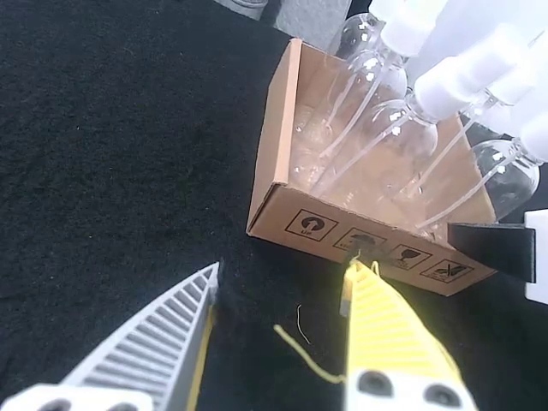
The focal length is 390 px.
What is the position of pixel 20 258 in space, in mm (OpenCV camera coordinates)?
(-113, 27, 181)

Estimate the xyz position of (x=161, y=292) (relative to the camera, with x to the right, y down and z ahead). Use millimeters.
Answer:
(-51, 46, 195)

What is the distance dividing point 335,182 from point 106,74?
178 millimetres

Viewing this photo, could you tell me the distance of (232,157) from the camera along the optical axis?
267mm

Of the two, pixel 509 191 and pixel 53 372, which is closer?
pixel 53 372

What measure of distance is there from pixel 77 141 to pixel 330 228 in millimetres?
155

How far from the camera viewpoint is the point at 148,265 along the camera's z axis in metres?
0.20

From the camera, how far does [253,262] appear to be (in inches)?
8.85

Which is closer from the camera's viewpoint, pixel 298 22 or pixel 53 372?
pixel 53 372

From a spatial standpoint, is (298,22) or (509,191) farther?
(298,22)

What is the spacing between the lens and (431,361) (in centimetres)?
8.6

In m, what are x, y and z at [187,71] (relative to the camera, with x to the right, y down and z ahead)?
(-0.060, -0.101, 0.304)

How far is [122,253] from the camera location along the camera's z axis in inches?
7.86

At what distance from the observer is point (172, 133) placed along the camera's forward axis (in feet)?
0.85

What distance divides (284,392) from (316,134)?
181 mm

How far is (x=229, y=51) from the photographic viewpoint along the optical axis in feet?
1.11

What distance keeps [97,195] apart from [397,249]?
17.2cm

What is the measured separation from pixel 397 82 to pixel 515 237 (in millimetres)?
96

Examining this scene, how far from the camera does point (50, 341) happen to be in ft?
0.55

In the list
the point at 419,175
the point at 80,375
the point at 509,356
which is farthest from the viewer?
the point at 419,175

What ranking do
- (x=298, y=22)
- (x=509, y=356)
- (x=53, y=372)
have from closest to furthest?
(x=53, y=372) → (x=509, y=356) → (x=298, y=22)

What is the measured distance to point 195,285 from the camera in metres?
0.12

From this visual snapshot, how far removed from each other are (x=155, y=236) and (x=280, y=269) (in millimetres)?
74
